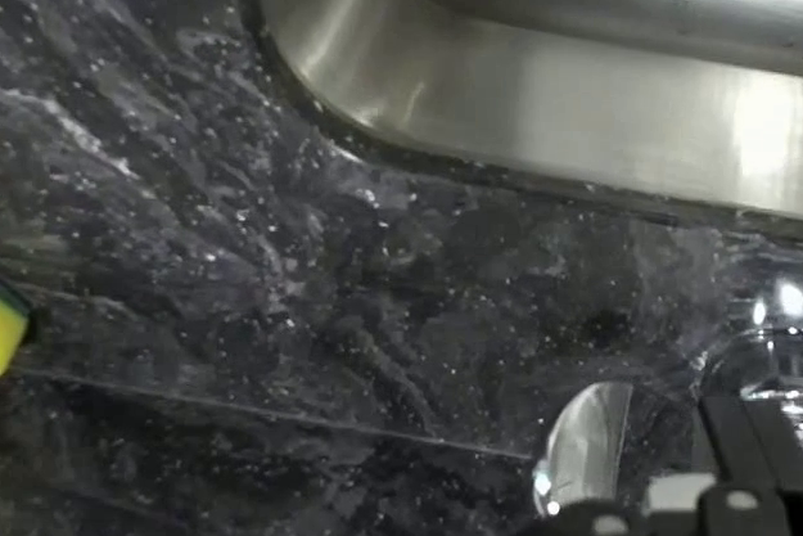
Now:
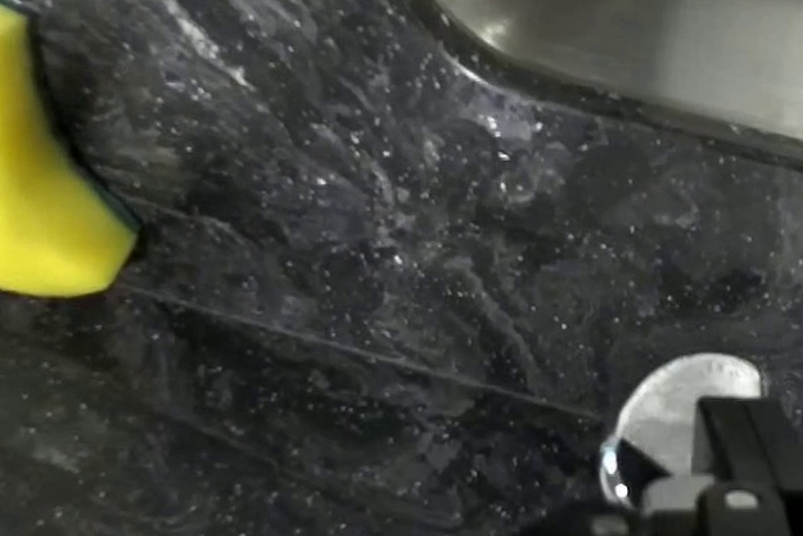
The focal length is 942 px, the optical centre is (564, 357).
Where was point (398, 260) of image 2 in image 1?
[291, 323]
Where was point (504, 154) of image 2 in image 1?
[384, 223]
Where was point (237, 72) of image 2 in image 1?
[120, 163]
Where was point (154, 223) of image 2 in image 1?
[44, 306]
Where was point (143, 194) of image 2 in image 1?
[31, 280]
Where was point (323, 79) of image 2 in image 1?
[205, 165]
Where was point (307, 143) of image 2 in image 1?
[194, 223]
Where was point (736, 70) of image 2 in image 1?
[589, 128]
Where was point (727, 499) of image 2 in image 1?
on the gripper
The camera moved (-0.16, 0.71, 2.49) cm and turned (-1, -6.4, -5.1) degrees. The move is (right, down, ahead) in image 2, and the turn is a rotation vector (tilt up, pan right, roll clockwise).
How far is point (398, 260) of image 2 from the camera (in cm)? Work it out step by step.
Same point in image 1: (291, 323)
Lens distortion: small
Without the rotation = (291, 323) rotated by (1, 6.4, 5.1) degrees = (406, 289)
Shift in y = 289 - 260 = 29 px
Pixels from centre = 289 - 357 = -68 px
Depth = (focal length * move down - pixels from centre * move ahead) / shift = (942 * 0.71 - (-68) * 2.49) / 29 = (668.82 - (-169.32)) / 29 = 838.14 / 29 = 28.9 cm
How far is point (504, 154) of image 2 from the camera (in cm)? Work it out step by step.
Same point in image 1: (384, 223)
Lens distortion: small
Without the rotation = (384, 223) rotated by (1, 6.4, 5.1) degrees = (504, 198)
Shift in y = 198 - 154 = 44 px
Pixels from centre = 198 - 357 = -159 px
Depth = (focal length * move down - pixels from centre * move ahead) / shift = (942 * 0.71 - (-159) * 2.49) / 44 = (668.82 - (-395.91)) / 44 = 1064.73 / 44 = 24.2 cm
